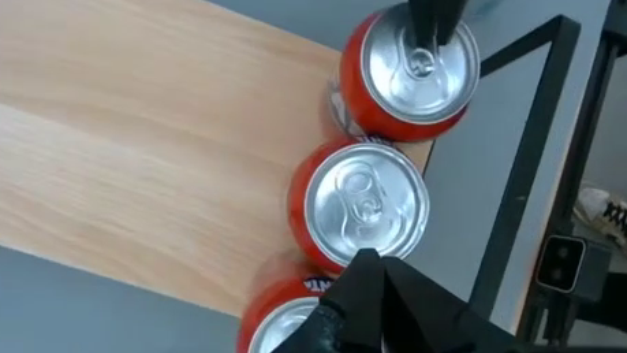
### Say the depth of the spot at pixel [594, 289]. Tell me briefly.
315 mm, roughly.

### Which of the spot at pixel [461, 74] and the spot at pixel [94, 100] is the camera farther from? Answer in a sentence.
The more distant is the spot at pixel [94, 100].

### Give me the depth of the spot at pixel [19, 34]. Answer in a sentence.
The camera is 298 mm from the spot at pixel [19, 34].

